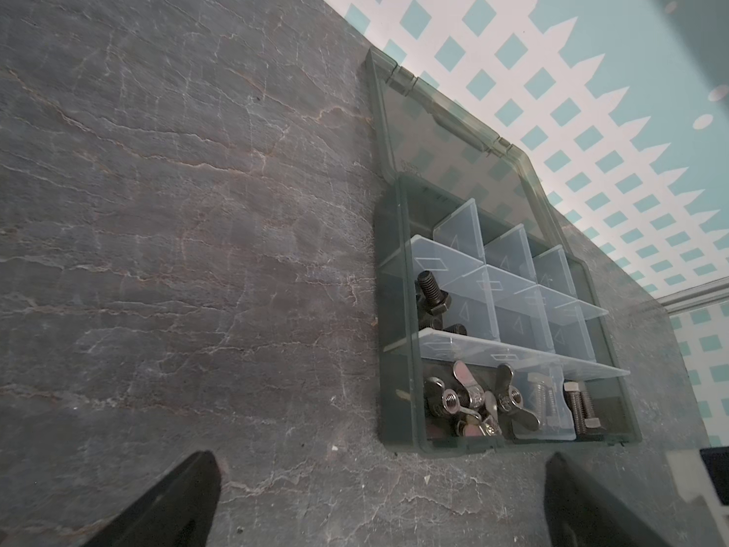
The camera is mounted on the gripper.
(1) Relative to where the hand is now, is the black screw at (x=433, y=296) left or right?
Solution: Right, judging by the image.
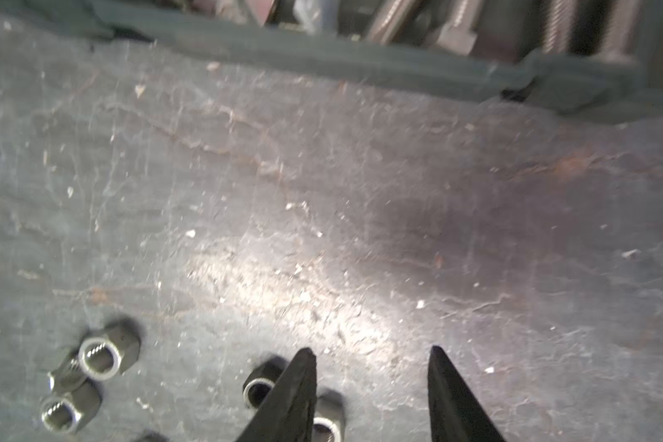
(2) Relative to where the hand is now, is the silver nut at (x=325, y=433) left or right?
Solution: Left, judging by the image.
